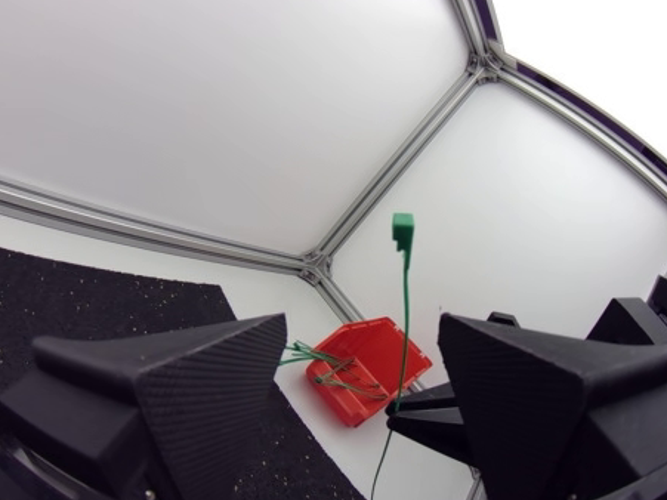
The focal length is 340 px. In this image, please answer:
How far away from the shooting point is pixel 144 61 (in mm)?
358

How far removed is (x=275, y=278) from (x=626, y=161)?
887 millimetres

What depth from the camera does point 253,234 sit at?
2.434 feet

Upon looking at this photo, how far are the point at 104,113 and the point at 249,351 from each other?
0.479m

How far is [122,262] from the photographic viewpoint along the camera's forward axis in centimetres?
45.7

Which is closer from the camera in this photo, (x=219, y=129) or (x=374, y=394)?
(x=219, y=129)

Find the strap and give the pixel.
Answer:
[405,287]

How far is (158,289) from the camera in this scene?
462 millimetres

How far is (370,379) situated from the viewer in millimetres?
678

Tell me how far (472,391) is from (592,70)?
71.8 cm

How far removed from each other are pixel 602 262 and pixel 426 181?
48.0cm

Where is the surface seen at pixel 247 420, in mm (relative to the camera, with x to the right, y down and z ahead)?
(-24, 46, 80)

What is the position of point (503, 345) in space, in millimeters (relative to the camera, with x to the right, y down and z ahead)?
(37, 21, 65)

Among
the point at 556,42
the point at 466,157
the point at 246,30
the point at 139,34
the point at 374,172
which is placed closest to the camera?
the point at 139,34

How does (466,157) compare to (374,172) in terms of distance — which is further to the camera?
(374,172)

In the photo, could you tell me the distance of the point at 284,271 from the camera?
84.6 cm

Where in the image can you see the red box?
[363,377]

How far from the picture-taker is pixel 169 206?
558 millimetres

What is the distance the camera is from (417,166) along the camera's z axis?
2.735ft
